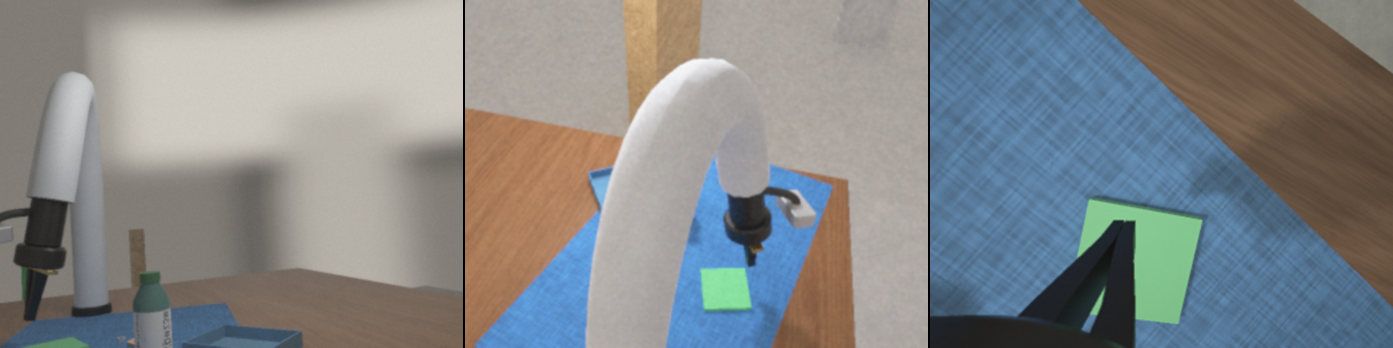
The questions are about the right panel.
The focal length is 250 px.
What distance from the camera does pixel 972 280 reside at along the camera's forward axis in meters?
0.194

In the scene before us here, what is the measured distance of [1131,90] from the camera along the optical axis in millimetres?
181

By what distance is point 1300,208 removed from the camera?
0.203 meters

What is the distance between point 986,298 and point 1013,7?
203mm

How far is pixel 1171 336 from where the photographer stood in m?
0.210

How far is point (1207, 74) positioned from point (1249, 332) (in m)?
0.216

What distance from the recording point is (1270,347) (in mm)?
218

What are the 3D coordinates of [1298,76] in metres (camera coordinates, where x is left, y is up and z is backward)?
(-0.110, 0.078, -0.187)

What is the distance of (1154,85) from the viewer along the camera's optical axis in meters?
0.181

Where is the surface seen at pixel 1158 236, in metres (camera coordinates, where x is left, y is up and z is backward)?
(0.001, -0.046, -0.190)

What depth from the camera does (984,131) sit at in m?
0.180

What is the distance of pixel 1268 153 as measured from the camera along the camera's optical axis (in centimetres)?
19.5

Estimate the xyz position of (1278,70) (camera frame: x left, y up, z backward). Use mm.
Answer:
(-92, 81, -186)

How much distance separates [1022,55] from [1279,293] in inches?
10.56

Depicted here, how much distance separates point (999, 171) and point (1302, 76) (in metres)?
0.236

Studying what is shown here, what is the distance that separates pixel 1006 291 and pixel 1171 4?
9.45 inches

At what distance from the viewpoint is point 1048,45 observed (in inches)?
6.85
